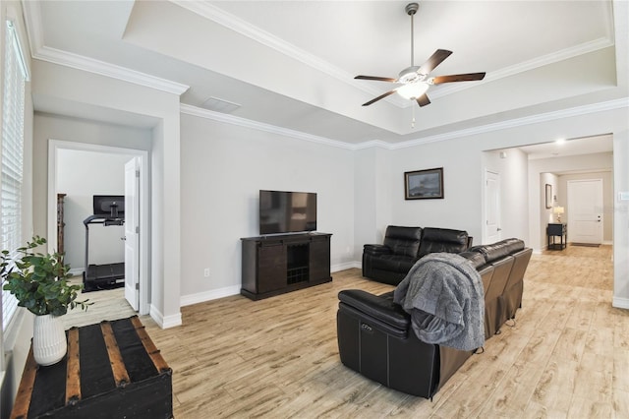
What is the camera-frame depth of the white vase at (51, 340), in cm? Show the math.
Edge pixels: (49, 314), (49, 365)
Physical size across the line of sight: about 24.1 cm
Apparent size = 365 - 314 = 51 px
Focal length: about 290 px
Distance from the camera = focal length * physical size / apparent size = 290 * 24.1 / 51 = 137.0 cm
